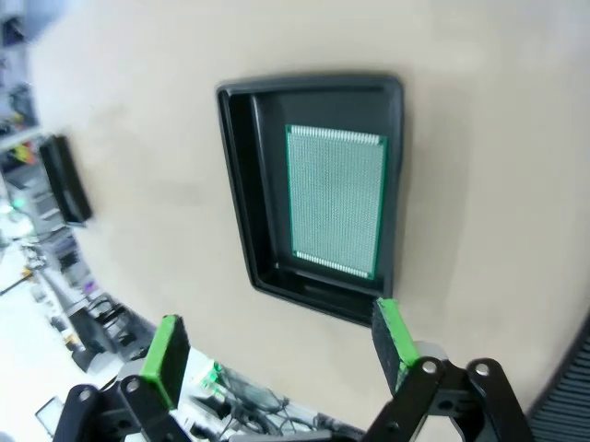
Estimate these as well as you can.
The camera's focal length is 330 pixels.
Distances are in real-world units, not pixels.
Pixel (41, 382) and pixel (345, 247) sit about 350.5 cm from each other.
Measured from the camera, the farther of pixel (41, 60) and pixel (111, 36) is pixel (41, 60).
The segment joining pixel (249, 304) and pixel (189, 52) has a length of 28.0 cm.
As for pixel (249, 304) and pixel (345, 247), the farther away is pixel (249, 304).
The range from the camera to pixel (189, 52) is 26.1 cm.
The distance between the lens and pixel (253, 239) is 29.0 cm.
